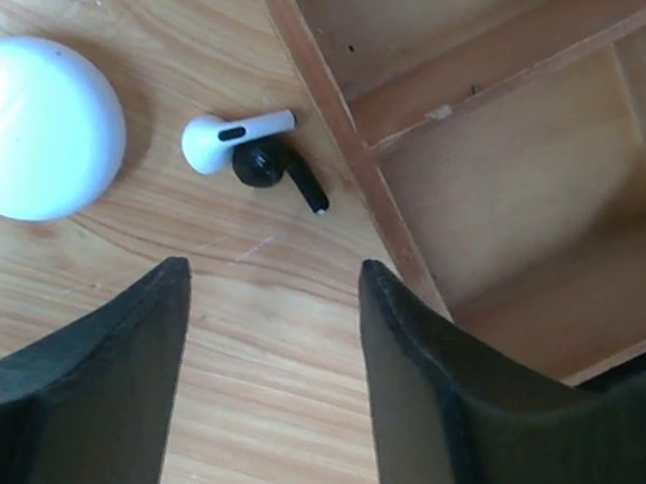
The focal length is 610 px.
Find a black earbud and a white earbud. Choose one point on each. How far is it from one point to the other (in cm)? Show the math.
Black earbud: pixel (260, 161), depth ≈ 17.1 cm
White earbud: pixel (212, 137), depth ≈ 16.6 cm
Gap across the image ≈ 1.4 cm
Depth gap = 17.1 - 16.6 = 0.5 cm
Distance = √(gap across the image² + depth gap²) = √(1.4² + 0.5²) = 1.5 cm
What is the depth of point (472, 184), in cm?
18.9
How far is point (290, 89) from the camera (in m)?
0.177
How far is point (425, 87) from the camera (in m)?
0.153
